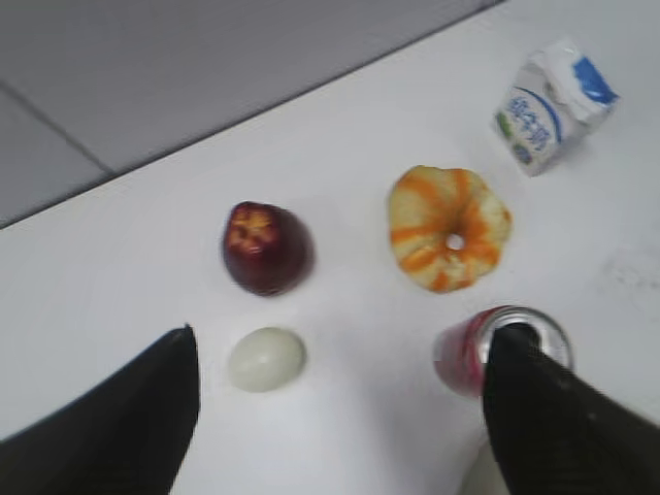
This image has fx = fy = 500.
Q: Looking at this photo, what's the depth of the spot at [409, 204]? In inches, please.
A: 15.7 in
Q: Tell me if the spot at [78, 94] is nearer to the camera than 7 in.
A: No
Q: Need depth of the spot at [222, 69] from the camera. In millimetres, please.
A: 421 mm
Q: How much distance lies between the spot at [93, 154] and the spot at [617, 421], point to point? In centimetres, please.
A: 44.9 cm
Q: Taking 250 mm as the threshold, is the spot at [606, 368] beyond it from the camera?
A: Yes
